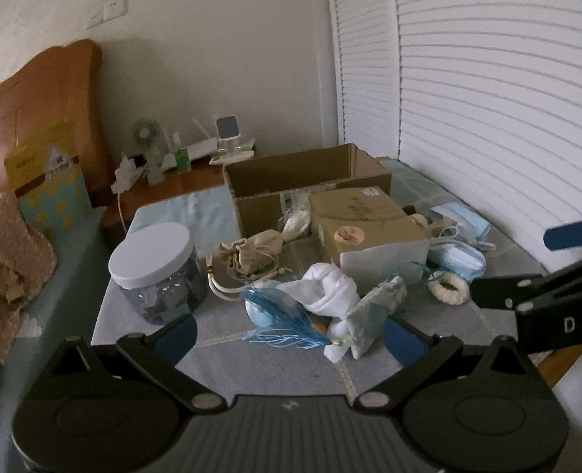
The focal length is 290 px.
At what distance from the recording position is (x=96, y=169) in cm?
73.3

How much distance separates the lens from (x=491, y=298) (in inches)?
4.81

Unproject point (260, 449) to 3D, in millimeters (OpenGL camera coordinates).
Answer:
(-6, -40, -42)

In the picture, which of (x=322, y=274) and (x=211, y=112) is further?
(x=211, y=112)

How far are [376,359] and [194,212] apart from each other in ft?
1.238

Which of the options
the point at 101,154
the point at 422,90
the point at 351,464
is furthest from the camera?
the point at 101,154

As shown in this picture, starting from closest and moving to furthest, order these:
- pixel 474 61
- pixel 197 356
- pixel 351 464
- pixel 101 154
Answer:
pixel 351 464, pixel 197 356, pixel 474 61, pixel 101 154

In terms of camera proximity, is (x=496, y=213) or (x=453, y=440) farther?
(x=496, y=213)

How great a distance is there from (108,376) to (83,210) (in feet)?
2.938

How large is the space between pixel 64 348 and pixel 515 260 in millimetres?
431

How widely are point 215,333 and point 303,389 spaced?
4.13 inches

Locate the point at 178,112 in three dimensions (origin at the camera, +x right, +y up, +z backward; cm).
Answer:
(-40.6, 45.3, -90.9)

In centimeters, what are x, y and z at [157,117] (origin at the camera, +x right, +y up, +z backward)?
(-48.3, 43.7, -89.6)

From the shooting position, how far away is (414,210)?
0.369m

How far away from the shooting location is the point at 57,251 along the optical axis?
573 millimetres

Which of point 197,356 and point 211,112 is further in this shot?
point 211,112

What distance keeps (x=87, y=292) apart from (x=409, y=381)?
721 mm

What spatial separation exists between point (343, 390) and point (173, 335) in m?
0.148

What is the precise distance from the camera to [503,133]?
31.1cm

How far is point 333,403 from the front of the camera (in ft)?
0.187

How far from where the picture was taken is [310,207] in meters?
0.359

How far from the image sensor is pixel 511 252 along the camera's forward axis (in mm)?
302

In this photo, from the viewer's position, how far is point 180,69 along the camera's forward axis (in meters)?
0.833
